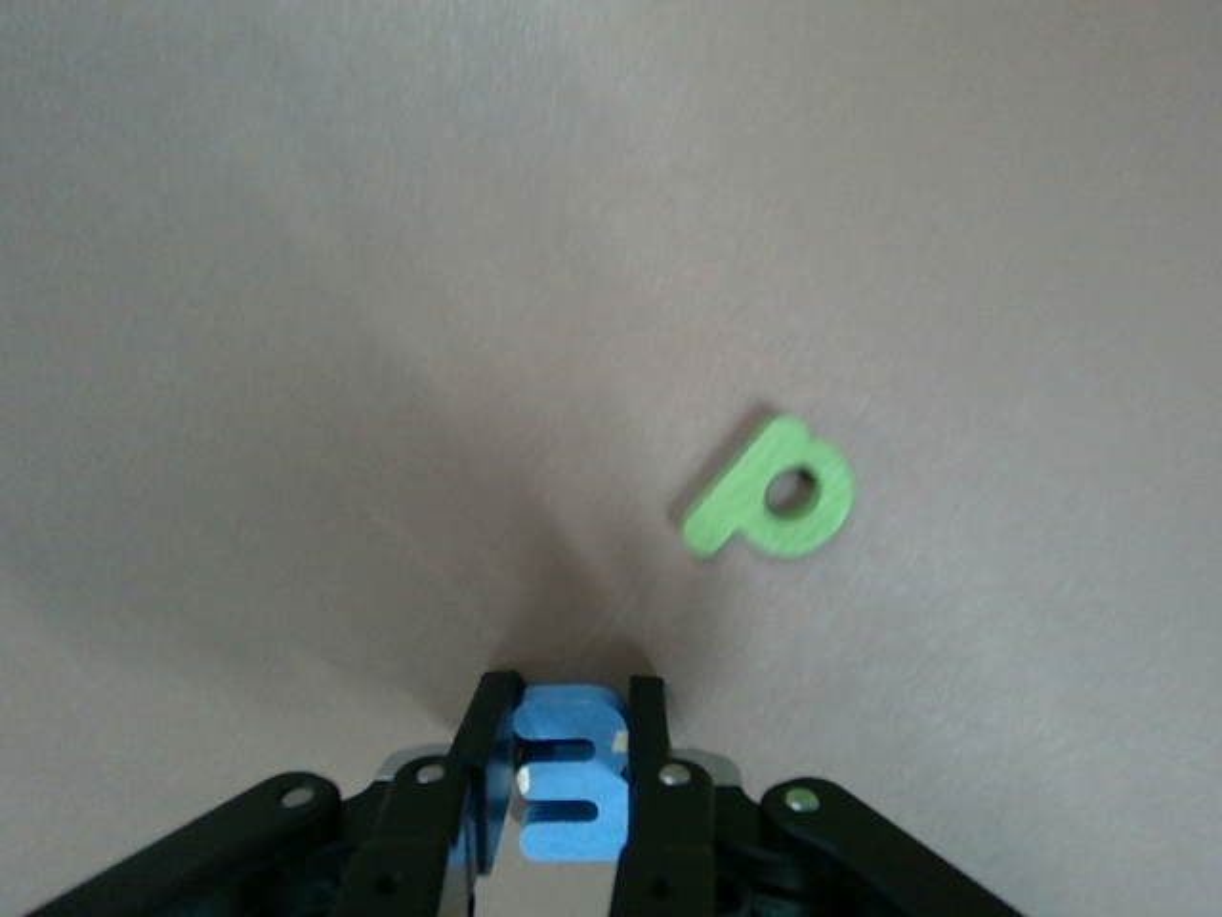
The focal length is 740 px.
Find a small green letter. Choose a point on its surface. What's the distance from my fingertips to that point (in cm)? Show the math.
Where the fingertips would meet: pixel (570, 746), depth ≈ 16.4 cm
Small green letter: pixel (783, 447), depth ≈ 14.3 cm
Forward = object depth − fingertip depth = 14.3 − 16.4 = -2.1 cm
Right of the fingertips ≈ 4.3 cm
Down from the fingertips ≈ -6.6 cm
Straight-line distance = √(forward² + right² + down²) = √((-2.1)² + 4.3² + (-6.6)²) = 8.2 cm
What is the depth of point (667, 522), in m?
0.15
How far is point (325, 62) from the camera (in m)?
0.14
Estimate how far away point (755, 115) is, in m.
0.14
